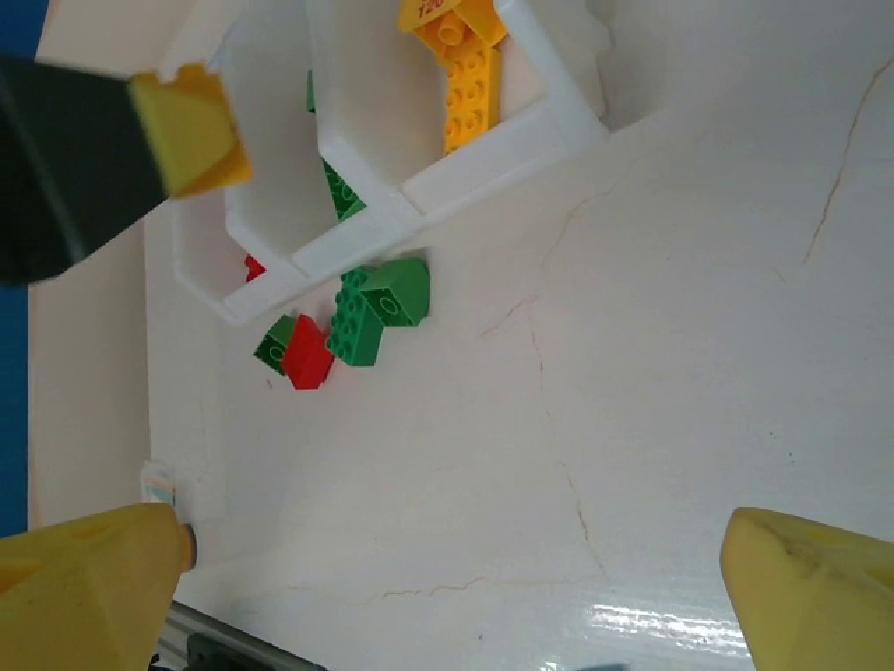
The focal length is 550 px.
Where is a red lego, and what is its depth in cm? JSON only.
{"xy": [309, 359], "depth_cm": 39.6}
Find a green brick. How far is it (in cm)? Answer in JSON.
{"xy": [396, 290], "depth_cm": 31.7}
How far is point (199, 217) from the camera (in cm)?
46.3
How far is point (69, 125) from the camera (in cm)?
16.7
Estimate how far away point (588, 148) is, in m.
0.258
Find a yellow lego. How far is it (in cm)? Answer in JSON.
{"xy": [472, 70], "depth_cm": 30.0}
